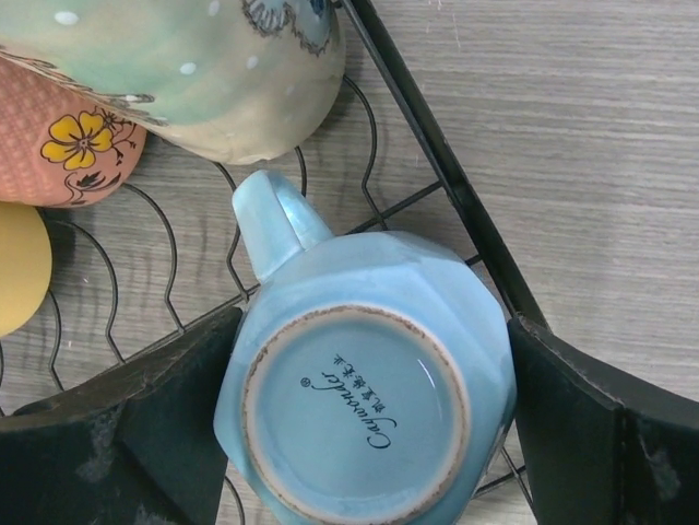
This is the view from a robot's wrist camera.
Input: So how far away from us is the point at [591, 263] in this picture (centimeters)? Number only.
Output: 21.2
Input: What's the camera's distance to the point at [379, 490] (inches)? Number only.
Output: 3.8
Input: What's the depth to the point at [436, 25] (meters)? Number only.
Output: 0.220
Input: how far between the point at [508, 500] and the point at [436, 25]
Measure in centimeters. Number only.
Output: 23.0
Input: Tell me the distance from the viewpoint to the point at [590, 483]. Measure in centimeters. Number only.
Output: 8.4
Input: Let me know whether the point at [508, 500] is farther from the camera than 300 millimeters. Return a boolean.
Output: false
